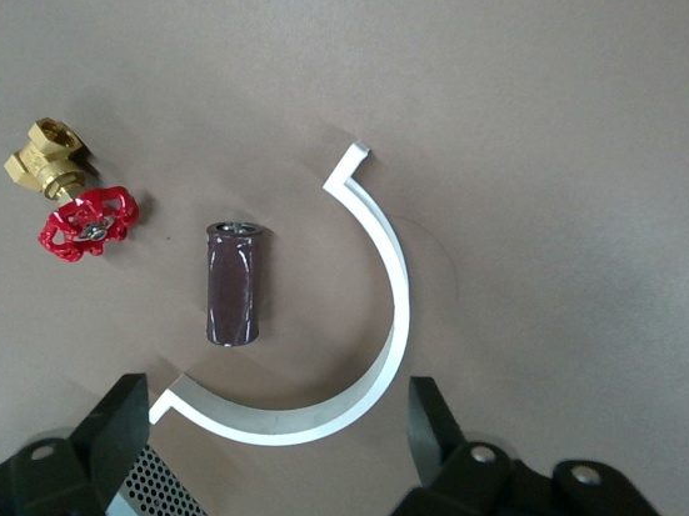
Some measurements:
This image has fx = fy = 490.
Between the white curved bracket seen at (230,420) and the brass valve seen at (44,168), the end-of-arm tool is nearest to the white curved bracket.
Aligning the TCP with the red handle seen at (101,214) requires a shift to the left.
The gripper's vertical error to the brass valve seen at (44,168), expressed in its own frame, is 83mm up.
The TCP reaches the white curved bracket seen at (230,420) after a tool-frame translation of 34mm to the left, 61mm down and 107mm forward.
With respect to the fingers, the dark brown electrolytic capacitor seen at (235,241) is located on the left.
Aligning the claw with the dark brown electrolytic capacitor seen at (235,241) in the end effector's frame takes 26mm to the left and 45mm up.
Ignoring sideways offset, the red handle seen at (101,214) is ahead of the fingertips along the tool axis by 83mm.
